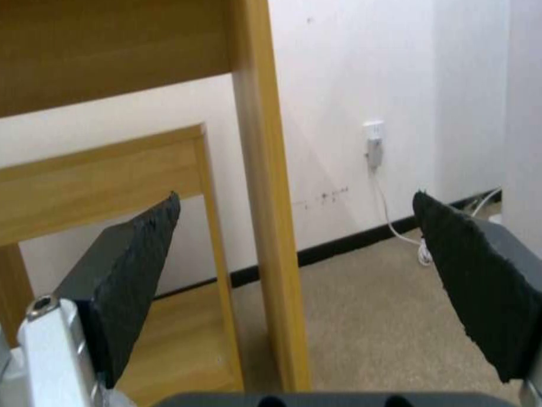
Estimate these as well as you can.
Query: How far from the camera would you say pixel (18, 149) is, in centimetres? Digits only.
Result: 86.2
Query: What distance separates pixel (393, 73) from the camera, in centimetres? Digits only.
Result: 112.1
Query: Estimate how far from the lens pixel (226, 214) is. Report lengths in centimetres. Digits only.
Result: 105.5
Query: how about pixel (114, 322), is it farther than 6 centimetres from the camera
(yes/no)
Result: Yes
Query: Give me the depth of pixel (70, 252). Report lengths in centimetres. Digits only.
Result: 95.2
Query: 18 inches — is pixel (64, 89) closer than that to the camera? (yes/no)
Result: No
